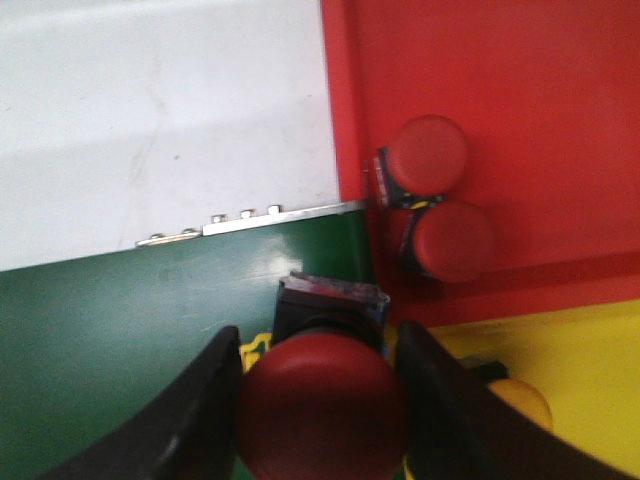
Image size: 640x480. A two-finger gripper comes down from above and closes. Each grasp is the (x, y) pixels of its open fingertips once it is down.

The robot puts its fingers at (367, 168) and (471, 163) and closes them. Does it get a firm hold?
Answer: Yes

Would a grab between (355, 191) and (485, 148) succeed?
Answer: Yes

